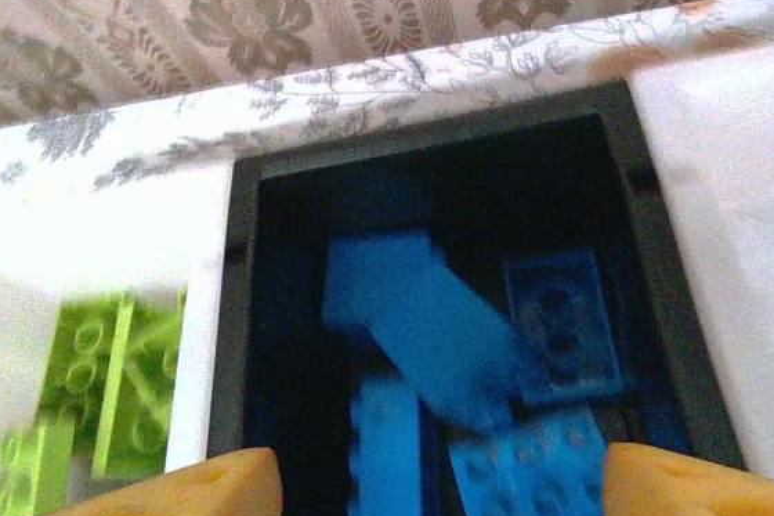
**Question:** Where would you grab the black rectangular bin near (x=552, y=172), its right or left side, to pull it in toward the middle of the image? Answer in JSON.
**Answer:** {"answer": "left"}

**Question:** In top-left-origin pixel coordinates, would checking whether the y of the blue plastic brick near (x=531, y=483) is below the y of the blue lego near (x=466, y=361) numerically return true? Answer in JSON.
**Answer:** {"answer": "no"}

